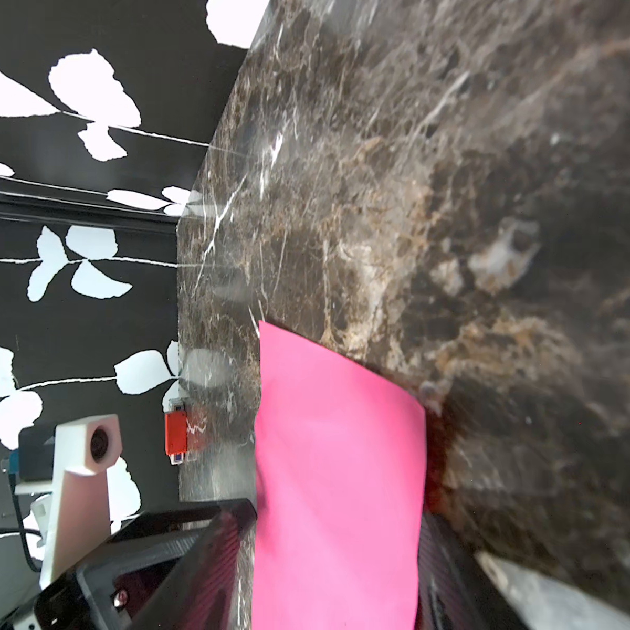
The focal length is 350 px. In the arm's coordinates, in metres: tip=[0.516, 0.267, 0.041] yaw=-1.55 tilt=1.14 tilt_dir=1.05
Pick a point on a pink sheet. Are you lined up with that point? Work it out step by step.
Pink sheet: at (342, 464)
Spot straight below the gripper: (401, 504)
Gap right in the image ≈ -0.033 m
Gap up in the image ≈ 0.001 m
Image right, in the arm's axes = (cos(yaw), sin(yaw)) = (cos(-1.55), sin(-1.55)) = (0.021, -1.000)
Image up, in the arm's axes = (-sin(yaw), cos(yaw)) = (1.000, 0.021)
Move = gap right × image right + gap up × image up = -0.033 × (0.021, -1.000) + 0.001 × (1.000, 0.021) = (0.000, 0.033) m
Goal = tip + move = (0.516, 0.267) + (0.000, 0.033) = (0.516, 0.300) m
Length of the move = √(0.000² + 0.033²) = 0.033 m
Lined up (within 0.02 m)? 0.033 ≥ 0.02, so no
